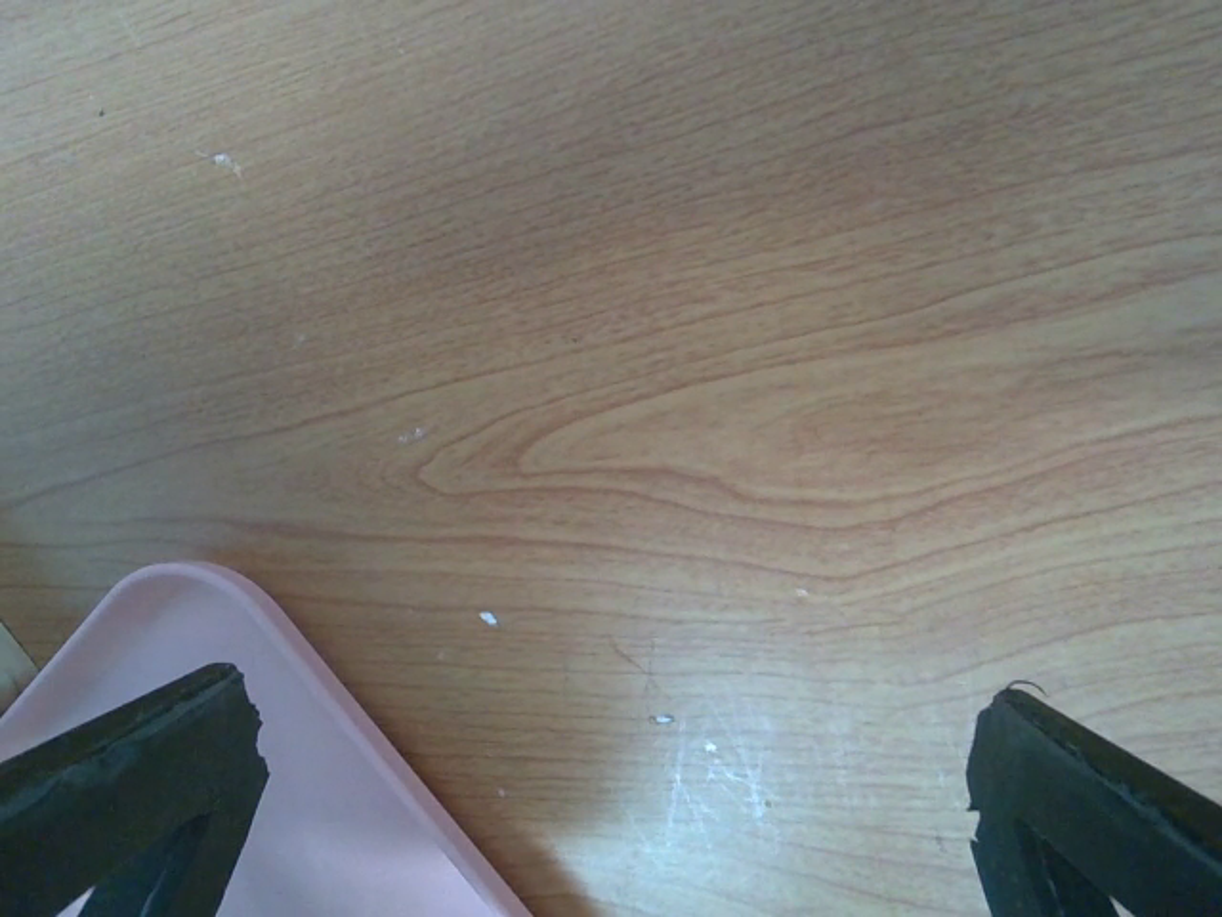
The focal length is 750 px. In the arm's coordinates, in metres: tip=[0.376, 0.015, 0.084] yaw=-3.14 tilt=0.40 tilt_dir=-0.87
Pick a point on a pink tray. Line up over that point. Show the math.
Pink tray: pixel (350, 835)
Spot straight below the gripper: (710, 565)
Offset right in the picture ≈ -0.095 m
Offset up in the picture ≈ -0.083 m
Picture right, in the arm's axes = (cos(yaw), sin(yaw)) = (cos(-3.14), sin(-3.14)) = (-1.000, -0.002)
Picture up, in the arm's axes = (-sin(yaw), cos(yaw)) = (0.002, -1.000)
Move = offset right × picture right + offset up × picture up = -0.095 × (-1.000, -0.002) + (-0.083) × (0.002, -1.000) = (0.095, 0.083) m
Goal = tip + move = (0.376, 0.015) + (0.095, 0.083) = (0.471, 0.098) m
Length of the move = √(0.095² + 0.083²) = 0.126 m
Already lined up (within 0.02 m)? 0.126 ≥ 0.02, so no
